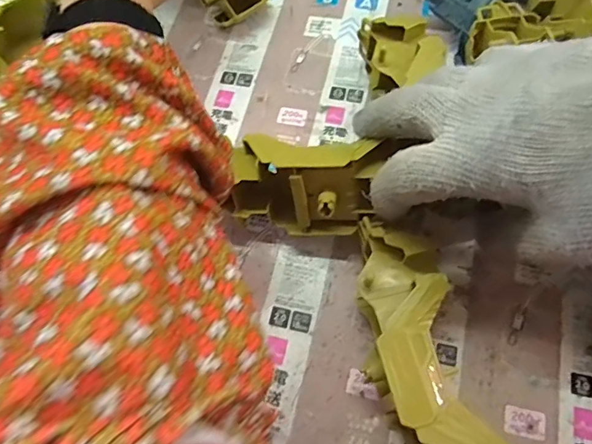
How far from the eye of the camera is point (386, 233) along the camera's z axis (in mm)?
268

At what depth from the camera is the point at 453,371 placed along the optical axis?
0.931ft

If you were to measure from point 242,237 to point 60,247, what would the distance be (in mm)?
177

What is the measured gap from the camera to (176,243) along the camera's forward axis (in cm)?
18.2

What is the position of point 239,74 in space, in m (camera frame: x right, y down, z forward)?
(-0.049, -0.127, 0.398)

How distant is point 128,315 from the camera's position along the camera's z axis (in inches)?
5.76

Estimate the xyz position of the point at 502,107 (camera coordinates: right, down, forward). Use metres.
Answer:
(0.097, -0.054, 0.214)

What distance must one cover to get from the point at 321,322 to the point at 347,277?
36mm

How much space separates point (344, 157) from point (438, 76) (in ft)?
0.221

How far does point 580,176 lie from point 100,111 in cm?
20.9

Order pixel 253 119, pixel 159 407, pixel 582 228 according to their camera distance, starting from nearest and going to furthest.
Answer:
pixel 159 407
pixel 582 228
pixel 253 119

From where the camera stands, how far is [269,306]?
311 millimetres

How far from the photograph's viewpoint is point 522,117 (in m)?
0.205

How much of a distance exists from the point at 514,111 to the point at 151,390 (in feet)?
0.621

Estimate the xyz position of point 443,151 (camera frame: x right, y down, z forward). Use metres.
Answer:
(0.072, -0.034, 0.223)

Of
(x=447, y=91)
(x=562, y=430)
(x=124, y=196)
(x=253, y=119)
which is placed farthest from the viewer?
(x=253, y=119)

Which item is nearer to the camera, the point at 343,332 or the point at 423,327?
the point at 423,327

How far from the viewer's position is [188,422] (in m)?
0.133

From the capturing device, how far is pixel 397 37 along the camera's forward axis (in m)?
0.336

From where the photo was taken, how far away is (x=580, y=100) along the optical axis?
194mm

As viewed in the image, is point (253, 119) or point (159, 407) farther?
point (253, 119)

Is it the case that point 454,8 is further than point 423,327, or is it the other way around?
point 454,8

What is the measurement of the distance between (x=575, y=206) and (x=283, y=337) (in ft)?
0.613
